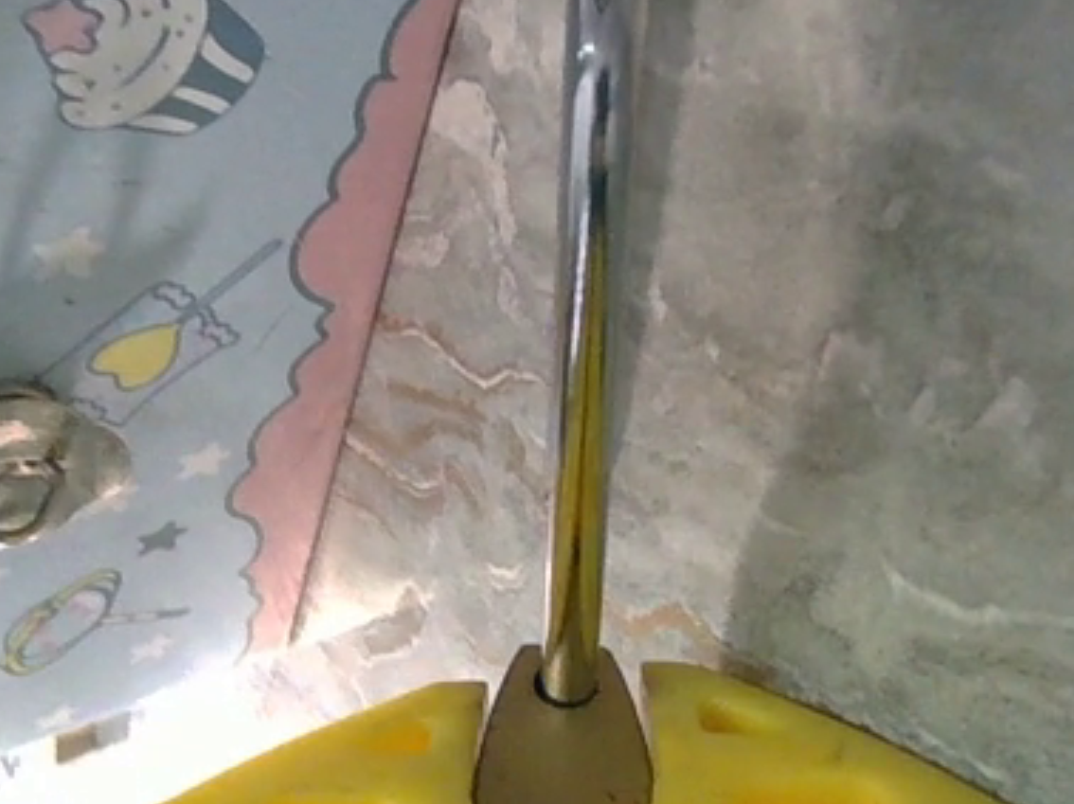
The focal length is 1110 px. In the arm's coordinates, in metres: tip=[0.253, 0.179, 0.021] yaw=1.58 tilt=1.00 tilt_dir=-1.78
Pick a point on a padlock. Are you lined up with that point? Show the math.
Padlock: at (561, 796)
Where the gripper would land if lowered straight down: (660, 691)
Offset right in the image ≈ 0.014 m (measured in the arm's xy plane; from this camera angle, the point appears left of the landing spot)
Offset up in the image ≈ 0.007 m (measured in the arm's xy plane; from this camera angle, the point appears below the landing spot)
Image right, in the arm's axes = (cos(yaw), sin(yaw)) = (cos(1.58), sin(1.58)) = (-0.009, 1.000)
Image up, in the arm's axes = (-sin(yaw), cos(yaw)) = (-1.000, -0.009)
Move = offset right × image right + offset up × image up = 0.014 × (-0.009, 1.000) + 0.007 × (-1.000, -0.009) = (-0.007, 0.014) m
New position = tip + move = (0.253, 0.179) + (-0.007, 0.014) = (0.246, 0.193) m
Distance to move = √((-0.007)² + 0.014²) = 0.016 m
Lined up (within 0.02 m)? 0.016 < 0.02, so yes
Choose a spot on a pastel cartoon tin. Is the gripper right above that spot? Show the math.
Pastel cartoon tin: at (66, 58)
Where the gripper would land if lowered straight down: (660, 691)
Offset right in the image ≈ -0.025 m
Offset up in the image ≈ 0.056 m
Image right, in the arm's axes = (cos(yaw), sin(yaw)) = (cos(1.58), sin(1.58)) = (-0.009, 1.000)
Image up, in the arm's axes = (-sin(yaw), cos(yaw)) = (-1.000, -0.009)
Move = offset right × image right + offset up × image up = -0.025 × (-0.009, 1.000) + 0.056 × (-1.000, -0.009) = (-0.056, -0.026) m
New position = tip + move = (0.253, 0.179) + (-0.056, -0.026) = (0.197, 0.153) m
Distance to move = √((-0.056)² + (-0.026)²) = 0.062 m
Lined up (within 0.02 m)? 0.062 ≥ 0.02, so no
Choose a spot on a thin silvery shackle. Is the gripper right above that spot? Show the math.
Thin silvery shackle: at (581, 285)
Where the gripper would land if lowered straight down: (660, 691)
Offset right in the image ≈ 0.000 m
Offset up in the image ≈ 0.039 m
Image right, in the arm's axes = (cos(yaw), sin(yaw)) = (cos(1.58), sin(1.58)) = (-0.009, 1.000)
Image up, in the arm's axes = (-sin(yaw), cos(yaw)) = (-1.000, -0.009)
Move = offset right × image right + offset up × image up = 0.000 × (-0.009, 1.000) + 0.039 × (-1.000, -0.009) = (-0.039, 0.000) m
New position = tip + move = (0.253, 0.179) + (-0.039, 0.000) = (0.214, 0.179) m
Distance to move = √((-0.039)² + 0.000²) = 0.039 m
Lined up (within 0.02 m)? 0.039 ≥ 0.02, so no
